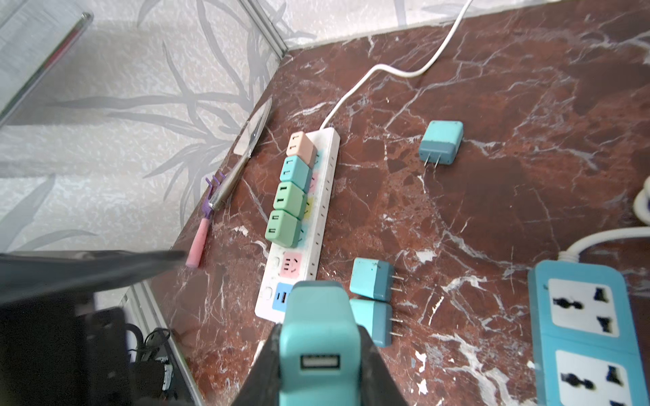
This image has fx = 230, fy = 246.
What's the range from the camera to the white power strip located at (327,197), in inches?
Maybe 14.8 in.
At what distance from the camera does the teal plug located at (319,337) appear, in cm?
About 7.0 cm from the camera.
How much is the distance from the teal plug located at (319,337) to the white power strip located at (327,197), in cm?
30.9 cm
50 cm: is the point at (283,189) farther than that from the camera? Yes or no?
no
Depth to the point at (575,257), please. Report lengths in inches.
I'd estimate 7.8 in.
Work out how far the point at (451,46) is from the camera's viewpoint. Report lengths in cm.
37.1 cm from the camera.
